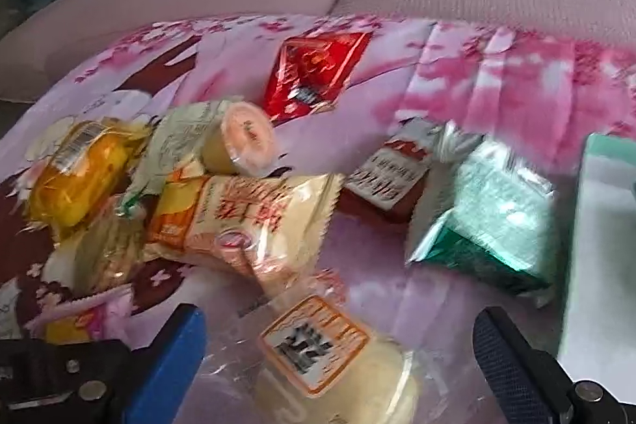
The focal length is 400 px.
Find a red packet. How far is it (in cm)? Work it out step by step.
Location: (309, 79)
Endpoints: (284, 122), (330, 33)
Span in pixels = √((330 - 284)² + (122 - 33)²) = 100 px
Actual span ≈ 6.7 cm
Depth = focal length · actual span / span in pixels = 400 · 6.7 / 100 = 26.8 cm
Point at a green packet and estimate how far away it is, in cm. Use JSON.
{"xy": [482, 217], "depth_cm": 14.2}
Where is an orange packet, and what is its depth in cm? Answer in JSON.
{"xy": [262, 229], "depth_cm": 16.6}
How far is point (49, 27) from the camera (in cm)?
83.9
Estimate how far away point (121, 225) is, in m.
0.18
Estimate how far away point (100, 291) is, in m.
0.17
